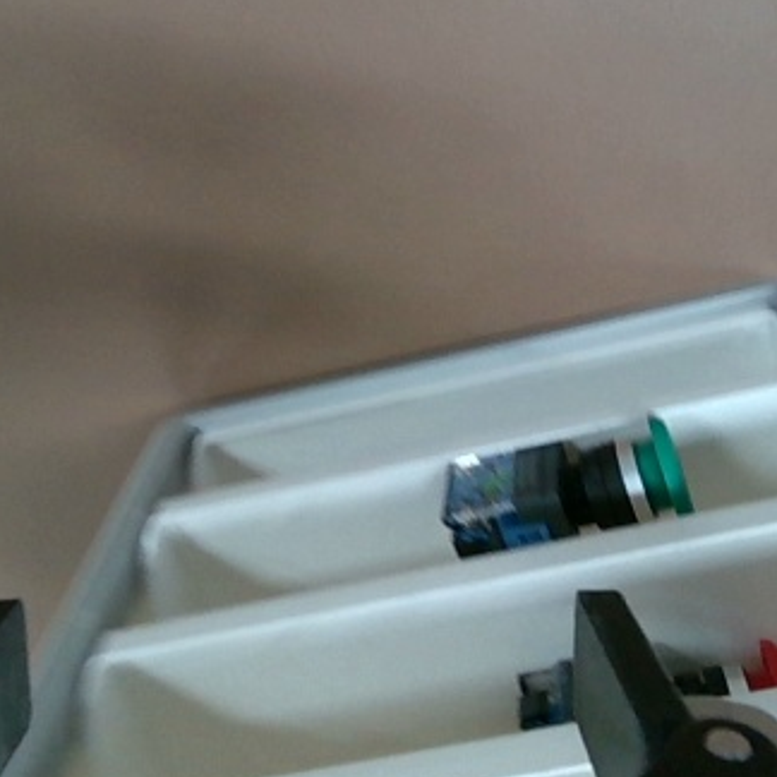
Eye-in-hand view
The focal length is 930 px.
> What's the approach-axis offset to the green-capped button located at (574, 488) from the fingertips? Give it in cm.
13.9 cm in the pointing direction.
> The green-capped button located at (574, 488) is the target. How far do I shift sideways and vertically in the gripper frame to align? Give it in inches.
It's 3.1 in right and 0.9 in down.
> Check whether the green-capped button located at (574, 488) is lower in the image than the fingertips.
No.
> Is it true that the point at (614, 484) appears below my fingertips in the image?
No.
